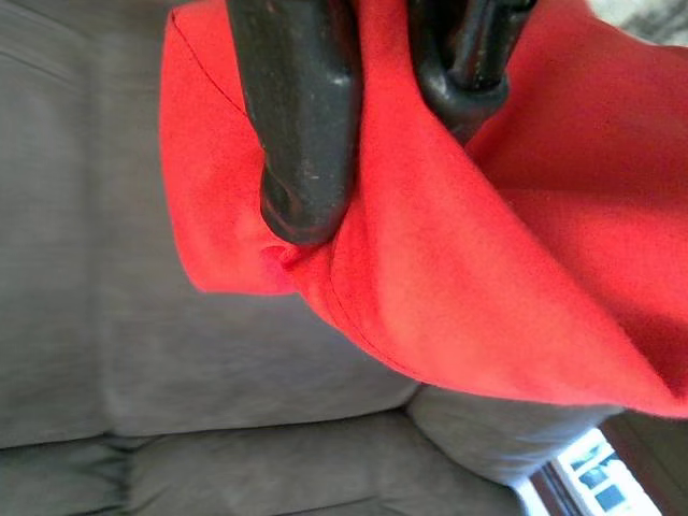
From the camera's point of view, is the spot at pixel x=24, y=166 or the spot at pixel x=97, y=262 farther away? Return JSON.
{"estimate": "spot at pixel x=97, y=262"}
Say whether the spot at pixel x=468, y=335 is located less than 3.2 centimetres from the camera that shot this. Return JSON.
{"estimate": false}
Is the spot at pixel x=602, y=331 more in the foreground than the spot at pixel x=103, y=204? Return JSON.
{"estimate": true}
